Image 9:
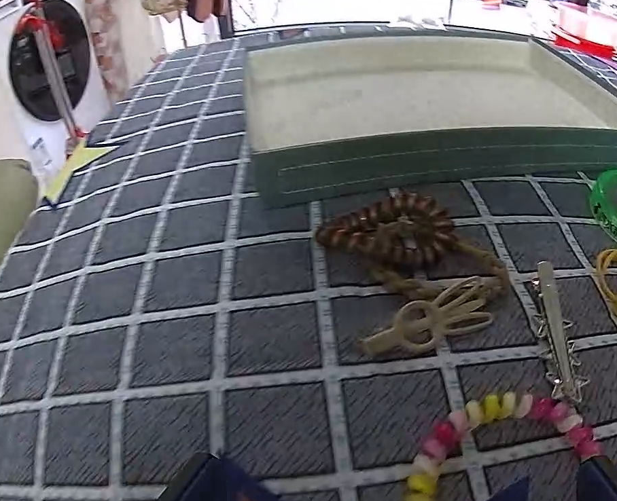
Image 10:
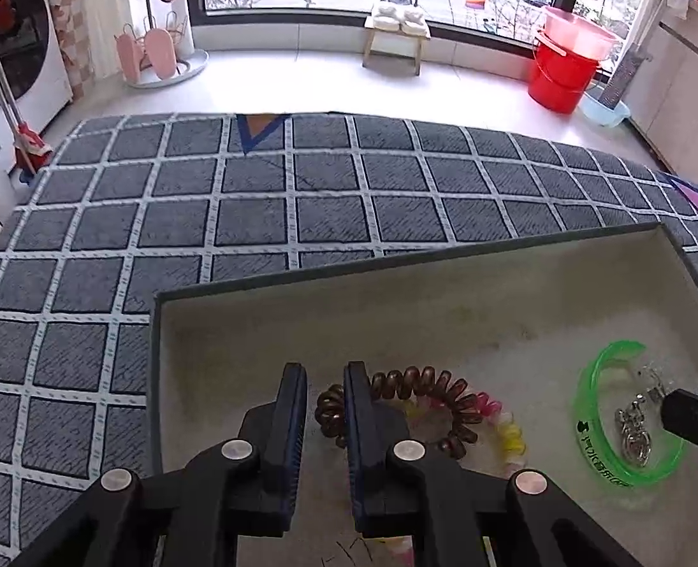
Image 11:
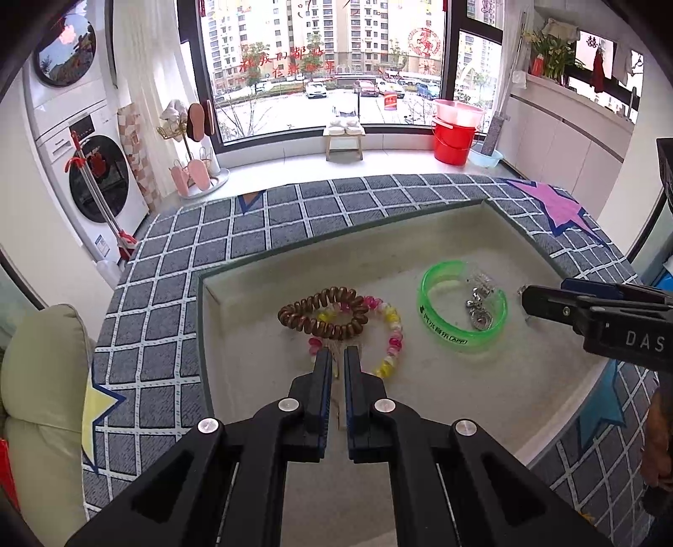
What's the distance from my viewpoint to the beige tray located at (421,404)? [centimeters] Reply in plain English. I'd say 14.4 cm.
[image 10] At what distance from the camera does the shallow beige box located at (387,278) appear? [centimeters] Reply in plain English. Approximately 15.2 cm.
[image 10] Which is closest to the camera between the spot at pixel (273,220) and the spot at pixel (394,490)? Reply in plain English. The nearer one is the spot at pixel (394,490).
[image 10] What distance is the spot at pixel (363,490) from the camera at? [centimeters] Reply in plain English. Maybe 6.8 cm.
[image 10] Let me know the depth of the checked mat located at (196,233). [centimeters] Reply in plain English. 17.6 cm or so.
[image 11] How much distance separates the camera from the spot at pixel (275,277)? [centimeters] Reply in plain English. It's 19.9 cm away.
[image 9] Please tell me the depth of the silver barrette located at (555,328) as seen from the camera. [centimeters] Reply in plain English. I'd say 14.9 cm.
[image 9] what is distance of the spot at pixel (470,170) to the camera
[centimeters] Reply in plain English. 22.8 cm.
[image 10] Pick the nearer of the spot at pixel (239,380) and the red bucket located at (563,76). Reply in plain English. The spot at pixel (239,380) is in front.
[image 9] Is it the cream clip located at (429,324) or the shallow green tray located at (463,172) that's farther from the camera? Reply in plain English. Farther: the shallow green tray
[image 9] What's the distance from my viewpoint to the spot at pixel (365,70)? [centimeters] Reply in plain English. The camera is 36.6 cm from the spot at pixel (365,70).
